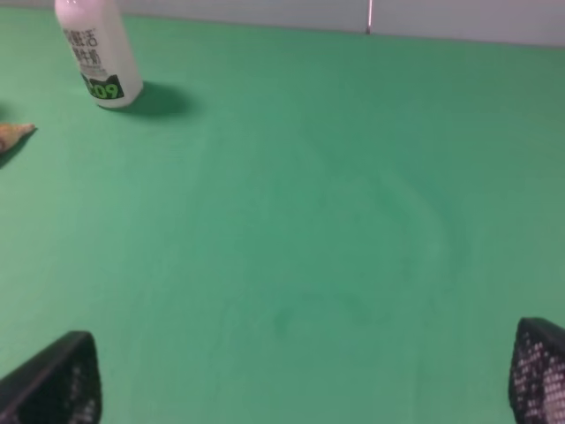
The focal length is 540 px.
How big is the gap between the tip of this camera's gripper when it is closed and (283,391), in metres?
0.267

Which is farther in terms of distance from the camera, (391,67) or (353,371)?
(391,67)

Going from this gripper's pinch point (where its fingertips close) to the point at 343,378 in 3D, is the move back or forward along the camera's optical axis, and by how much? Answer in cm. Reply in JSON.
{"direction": "forward", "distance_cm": 25.4}

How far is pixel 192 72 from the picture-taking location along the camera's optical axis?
628 millimetres

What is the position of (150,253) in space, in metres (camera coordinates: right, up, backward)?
(-0.113, -0.035, -0.456)

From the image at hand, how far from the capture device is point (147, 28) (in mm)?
698

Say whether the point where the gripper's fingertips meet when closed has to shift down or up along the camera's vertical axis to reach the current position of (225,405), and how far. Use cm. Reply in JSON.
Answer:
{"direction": "down", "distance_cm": 10.1}

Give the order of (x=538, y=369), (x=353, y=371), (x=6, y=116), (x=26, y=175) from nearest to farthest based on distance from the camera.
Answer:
(x=538, y=369) < (x=353, y=371) < (x=26, y=175) < (x=6, y=116)

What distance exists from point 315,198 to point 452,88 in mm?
217

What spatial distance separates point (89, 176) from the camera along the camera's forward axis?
0.522 metres

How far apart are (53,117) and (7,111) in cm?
5.6

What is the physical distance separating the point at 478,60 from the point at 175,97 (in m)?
0.345

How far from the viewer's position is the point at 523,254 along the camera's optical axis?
43.6 centimetres

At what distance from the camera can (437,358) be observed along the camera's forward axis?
38.1 centimetres

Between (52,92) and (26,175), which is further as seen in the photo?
(52,92)

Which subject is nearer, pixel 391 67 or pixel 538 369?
pixel 538 369

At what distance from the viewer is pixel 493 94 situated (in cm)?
57.5

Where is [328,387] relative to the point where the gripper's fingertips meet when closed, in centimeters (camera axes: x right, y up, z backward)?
(2.8, -9.0, -25.1)

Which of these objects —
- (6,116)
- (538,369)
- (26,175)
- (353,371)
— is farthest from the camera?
(6,116)

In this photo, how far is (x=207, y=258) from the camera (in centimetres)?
44.9

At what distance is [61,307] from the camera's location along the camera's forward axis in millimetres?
425

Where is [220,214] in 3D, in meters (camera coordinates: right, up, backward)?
(-0.057, -0.001, -0.481)

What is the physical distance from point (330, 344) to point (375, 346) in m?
0.032

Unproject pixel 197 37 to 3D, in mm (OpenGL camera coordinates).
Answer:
(-109, 220, -679)

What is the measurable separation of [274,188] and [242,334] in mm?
151

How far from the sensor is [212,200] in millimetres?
492

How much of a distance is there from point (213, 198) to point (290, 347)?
6.57 inches
